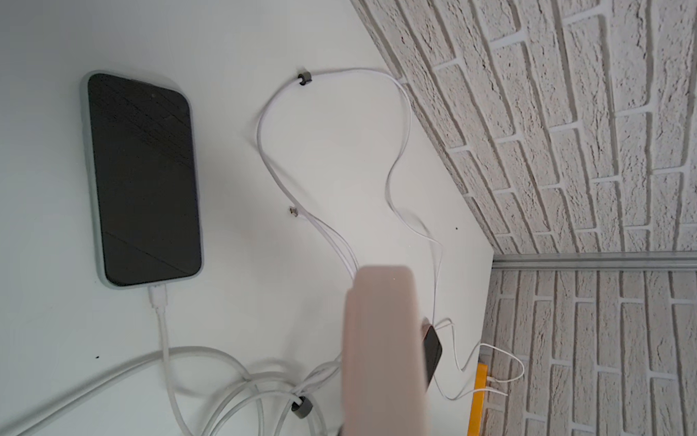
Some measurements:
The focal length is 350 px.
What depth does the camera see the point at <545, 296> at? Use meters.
Looks like 0.798 m.
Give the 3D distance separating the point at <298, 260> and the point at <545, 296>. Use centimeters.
approx 67.9 cm
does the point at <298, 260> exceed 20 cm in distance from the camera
yes
